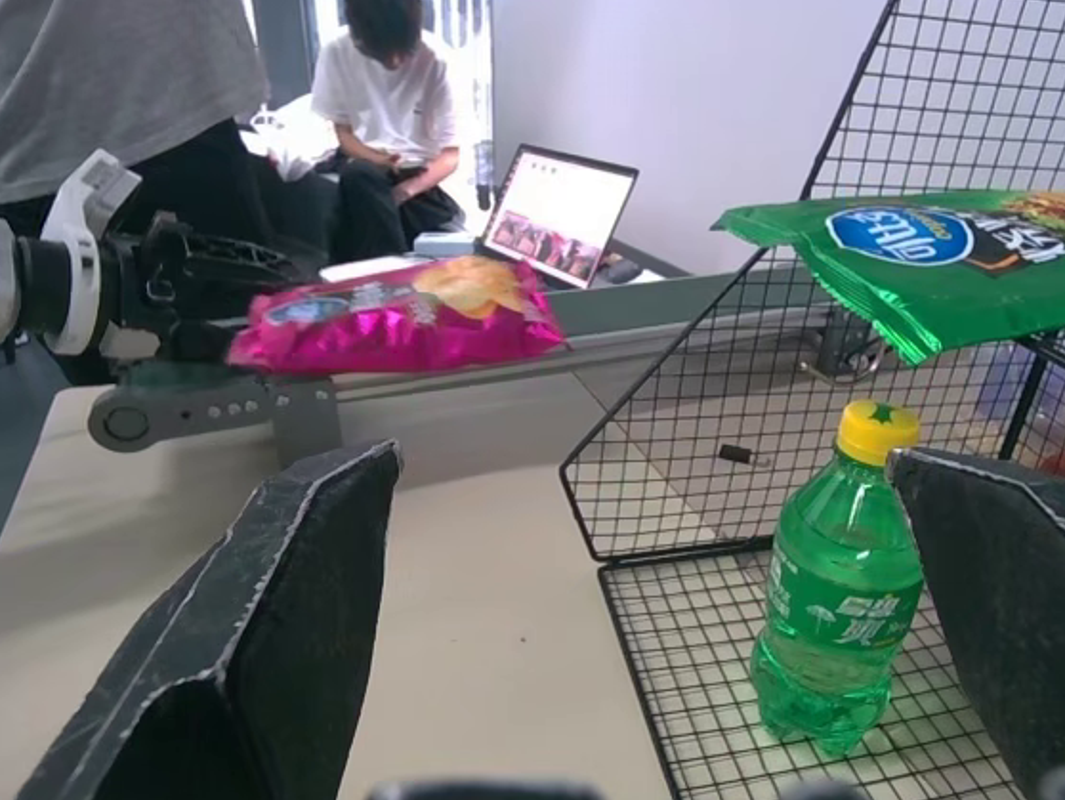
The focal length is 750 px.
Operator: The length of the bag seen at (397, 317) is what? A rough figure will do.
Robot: Roughly 20 cm
